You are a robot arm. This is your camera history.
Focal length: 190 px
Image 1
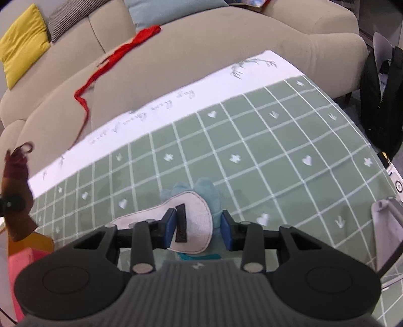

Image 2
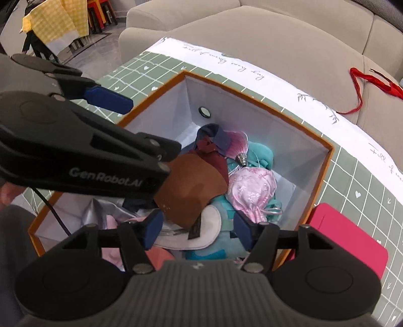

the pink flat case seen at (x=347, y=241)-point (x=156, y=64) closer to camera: the pink flat case seen at (x=347, y=241)
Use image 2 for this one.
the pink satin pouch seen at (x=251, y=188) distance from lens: 21 centimeters
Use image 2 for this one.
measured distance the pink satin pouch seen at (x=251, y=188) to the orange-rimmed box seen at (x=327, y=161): 9 centimeters
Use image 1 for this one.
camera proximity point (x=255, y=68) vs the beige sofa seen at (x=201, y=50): point (x=255, y=68)
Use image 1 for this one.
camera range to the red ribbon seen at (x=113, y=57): 53 centimeters
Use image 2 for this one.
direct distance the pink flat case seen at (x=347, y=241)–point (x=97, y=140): 19 centimeters
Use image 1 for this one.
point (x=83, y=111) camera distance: 49 centimeters
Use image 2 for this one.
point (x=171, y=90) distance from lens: 24 centimeters
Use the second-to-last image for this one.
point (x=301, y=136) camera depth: 26 centimeters
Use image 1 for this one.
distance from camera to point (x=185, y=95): 37 centimeters
